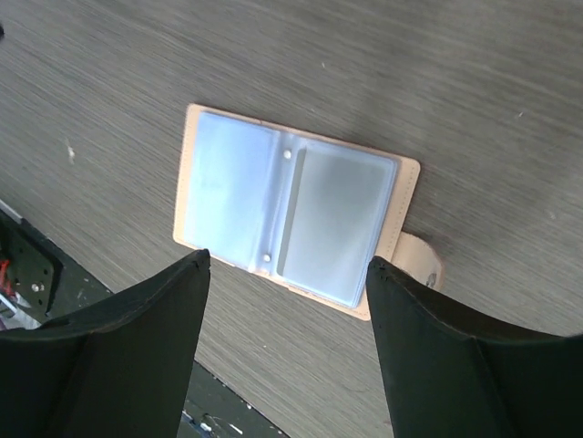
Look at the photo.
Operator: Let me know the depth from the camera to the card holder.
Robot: The depth of the card holder is 22.7 centimetres.
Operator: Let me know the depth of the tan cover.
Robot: The depth of the tan cover is 20.4 centimetres.
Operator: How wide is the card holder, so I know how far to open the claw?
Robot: The card holder is approximately 10.0 centimetres in width.
